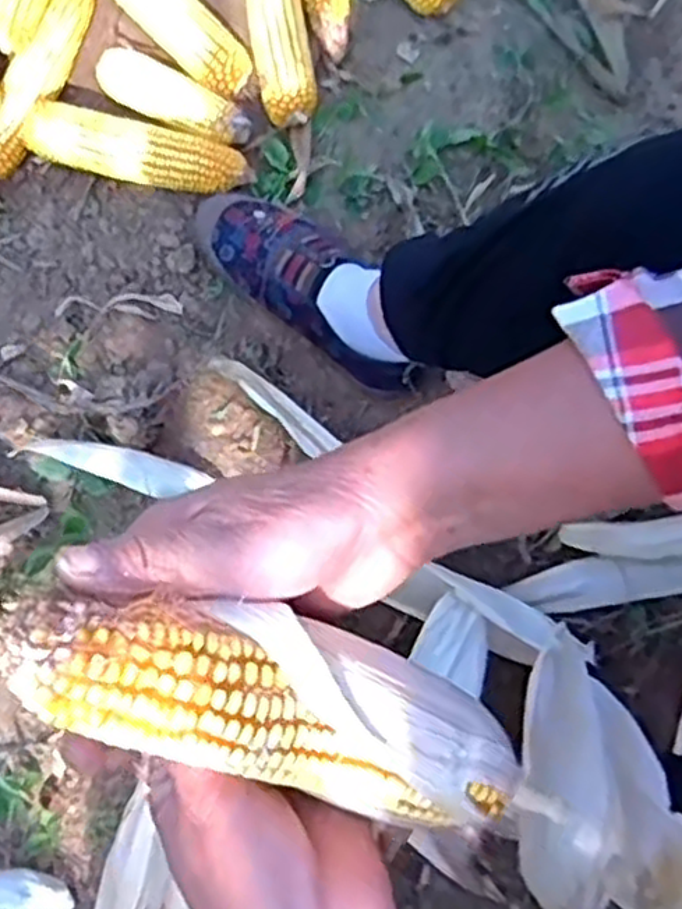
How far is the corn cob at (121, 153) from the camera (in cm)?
80.7
